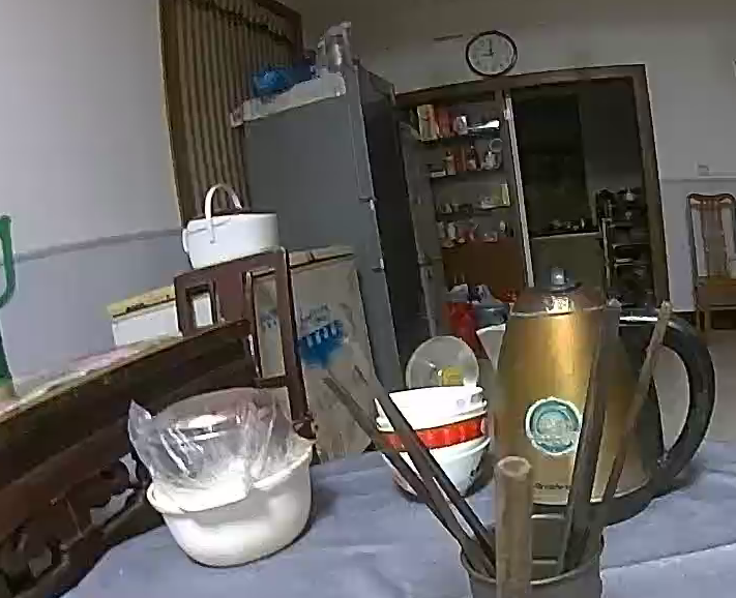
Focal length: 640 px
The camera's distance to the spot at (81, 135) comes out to 2.2 metres.
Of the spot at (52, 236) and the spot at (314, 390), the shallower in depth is the spot at (52, 236).
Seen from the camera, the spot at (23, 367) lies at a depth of 1.8 metres.
